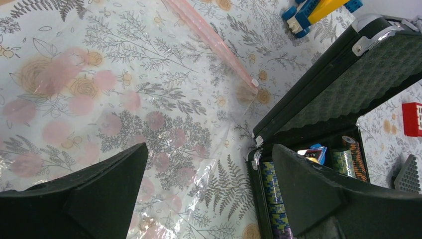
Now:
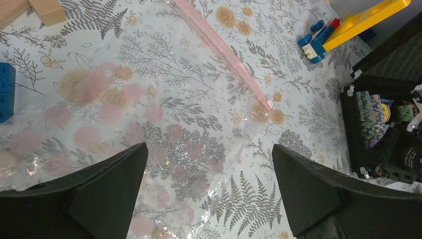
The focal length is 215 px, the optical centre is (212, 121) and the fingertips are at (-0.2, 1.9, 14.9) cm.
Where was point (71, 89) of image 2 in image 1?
[33, 80]
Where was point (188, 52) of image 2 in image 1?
[164, 32]
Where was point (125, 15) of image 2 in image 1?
out of view
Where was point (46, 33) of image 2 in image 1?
out of view
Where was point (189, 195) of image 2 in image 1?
[175, 183]
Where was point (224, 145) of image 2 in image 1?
[209, 129]
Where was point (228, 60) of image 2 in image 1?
[208, 39]
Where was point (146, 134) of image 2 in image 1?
[124, 124]
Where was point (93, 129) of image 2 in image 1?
[64, 123]
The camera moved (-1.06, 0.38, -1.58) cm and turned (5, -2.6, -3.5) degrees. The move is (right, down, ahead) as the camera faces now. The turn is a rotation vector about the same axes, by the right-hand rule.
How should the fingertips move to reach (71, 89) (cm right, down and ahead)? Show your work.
In image 1: (33, 80)
Lens distortion: small
Corrected for the turn = (33, 80) rotated by (-5, 2.6, 3.5) degrees = (53, 90)
Shift in x = 53 - 71 = -18 px
Pixels from centre = 53 - 212 = -159 px
Depth = (focal length * move right - pixels from centre * move ahead) / shift = (215 * (-1.06) - (-159) * (-1.58)) / (-18) = (-227.9 - 251.22) / (-18) = -479.12 / (-18) = 26.6 cm
Right of the camera: about -17.6 cm
Down from the camera: about -4.0 cm
From the fingertips = (right, down, depth) - fingertips = (-17.6, -4.0, 26.6) - (-0.2, 1.9, 14.9) = (-17.4, -5.9, 11.7) cm
Would closing now pinch that exact spot? no
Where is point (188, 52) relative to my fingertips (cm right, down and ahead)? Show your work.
In image 1: (164, 32)
Lens distortion: small
Corrected for the turn = (164, 32) rotated by (-5, 2.6, 3.5) degrees = (180, 52)
Shift in x = 180 - 188 = -8 px, too small to triangulate
Depth: about 33.9 cm
Right of the camera = (x - centre x) * depth / focal length = (188 - 212) * 33.9 / 215 = -3.8 cm
Down from the camera = (y - centre y) * depth / focal length = (52 - 121) * 33.9 / 215 = -10.9 cm
From the fingertips = (right, down, depth) - fingertips = (-3.8, -10.9, 33.9) - (-0.2, 1.9, 14.9) = (-3.6, -12.8, 19.0) cm
Would closing now pinch that exact spot? no
